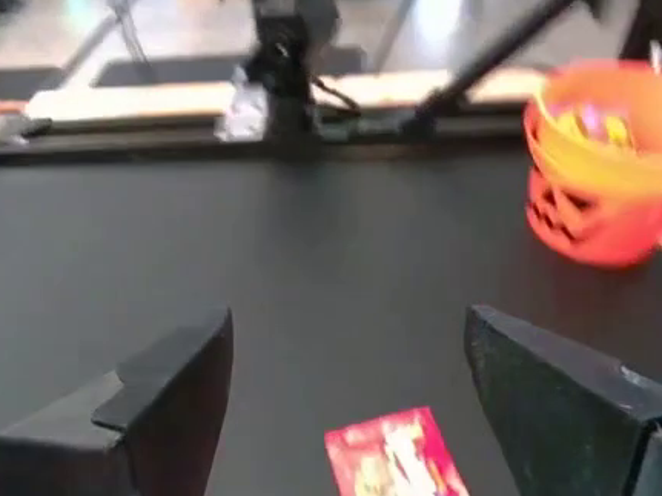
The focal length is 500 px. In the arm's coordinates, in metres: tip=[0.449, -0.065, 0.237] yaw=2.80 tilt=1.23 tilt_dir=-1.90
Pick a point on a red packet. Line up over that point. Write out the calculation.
Red packet: pixel (401, 464)
Going straight down, the gripper lands: below the image
Gap right in the image ≈ 0.039 m
Gap up in the image ≈ 0.082 m
Image right, in the arm's axes = (cos(yaw), sin(yaw)) = (cos(2.80), sin(2.80)) = (-0.942, 0.335)
Image up, in the arm's axes = (-sin(yaw), cos(yaw)) = (-0.335, -0.942)
Move = gap right * image right + gap up * image up = 0.039 * (-0.942, 0.335) + 0.082 * (-0.335, -0.942) = (-0.064, -0.064) m
New position = tip + move = (0.449, -0.065) + (-0.064, -0.064) = (0.385, -0.129) m
Length of the move = sqrt((-0.064)^2 + (-0.064)^2) = 0.091 m
Lined up already (within 0.02 m)? 0.091 >= 0.02, so no
